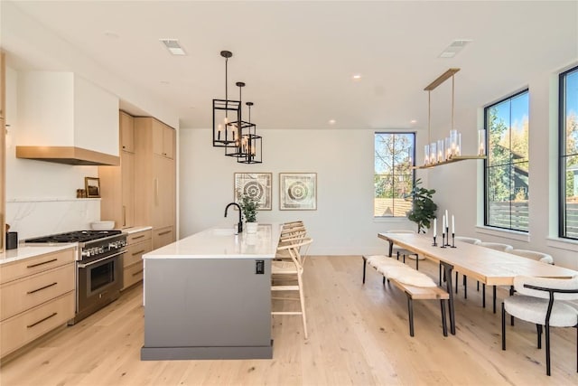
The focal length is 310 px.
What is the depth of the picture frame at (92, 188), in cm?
423.6
